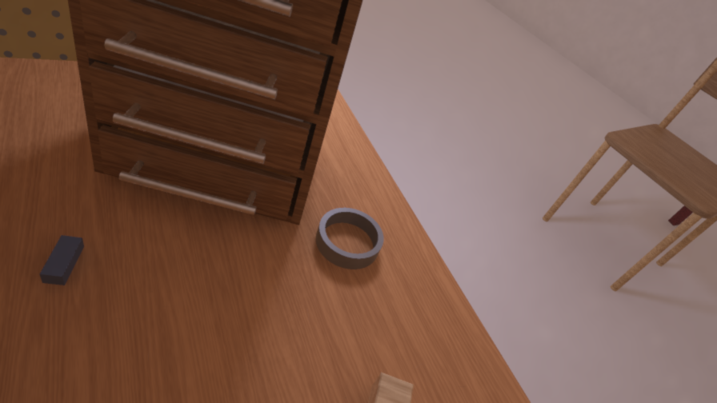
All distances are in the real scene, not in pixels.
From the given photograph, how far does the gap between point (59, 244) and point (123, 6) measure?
0.262 m

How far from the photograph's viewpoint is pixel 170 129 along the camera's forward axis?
488mm

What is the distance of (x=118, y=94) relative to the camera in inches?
19.72

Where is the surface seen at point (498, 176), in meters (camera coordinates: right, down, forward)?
(0.660, -0.118, 2.108)

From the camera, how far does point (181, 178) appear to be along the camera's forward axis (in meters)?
0.577

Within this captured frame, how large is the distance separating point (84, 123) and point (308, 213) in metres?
0.353

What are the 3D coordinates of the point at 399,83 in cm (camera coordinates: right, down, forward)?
(22.9, -65.6, 249.3)

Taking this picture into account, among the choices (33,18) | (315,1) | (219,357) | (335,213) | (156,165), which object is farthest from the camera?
(33,18)

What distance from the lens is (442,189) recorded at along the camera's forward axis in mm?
1915

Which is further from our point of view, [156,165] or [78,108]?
[78,108]

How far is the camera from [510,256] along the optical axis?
1731mm

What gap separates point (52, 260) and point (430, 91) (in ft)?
7.484

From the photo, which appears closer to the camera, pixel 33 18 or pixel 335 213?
pixel 335 213

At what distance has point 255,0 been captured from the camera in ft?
1.258

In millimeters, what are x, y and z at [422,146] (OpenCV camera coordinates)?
(302, -257, 2105)

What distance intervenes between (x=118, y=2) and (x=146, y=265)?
0.281 metres

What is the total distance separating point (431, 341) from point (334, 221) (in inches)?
8.35

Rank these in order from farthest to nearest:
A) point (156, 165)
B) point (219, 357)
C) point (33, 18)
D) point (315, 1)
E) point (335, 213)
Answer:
point (33, 18) → point (335, 213) → point (156, 165) → point (219, 357) → point (315, 1)

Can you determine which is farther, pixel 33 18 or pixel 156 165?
pixel 33 18

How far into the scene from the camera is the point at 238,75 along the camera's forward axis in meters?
0.472

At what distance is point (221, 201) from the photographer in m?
0.552

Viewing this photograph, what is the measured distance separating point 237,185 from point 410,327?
28.4cm

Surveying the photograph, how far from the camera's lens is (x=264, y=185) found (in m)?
0.573
